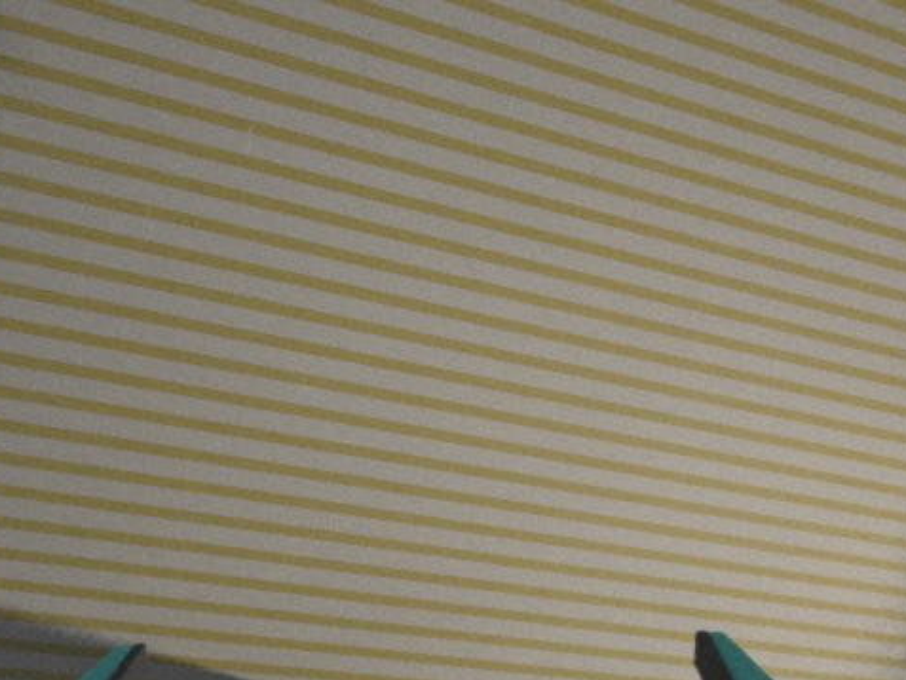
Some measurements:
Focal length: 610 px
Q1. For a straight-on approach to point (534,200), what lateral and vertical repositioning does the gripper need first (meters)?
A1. 0.032 metres to the right; 0.068 metres up

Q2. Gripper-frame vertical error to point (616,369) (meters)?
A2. 0.004 metres up

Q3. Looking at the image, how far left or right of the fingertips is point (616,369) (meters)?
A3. 0.066 metres to the right

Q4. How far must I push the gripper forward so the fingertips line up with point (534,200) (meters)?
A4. 0.144 metres

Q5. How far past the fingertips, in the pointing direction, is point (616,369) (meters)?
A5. 0.144 metres

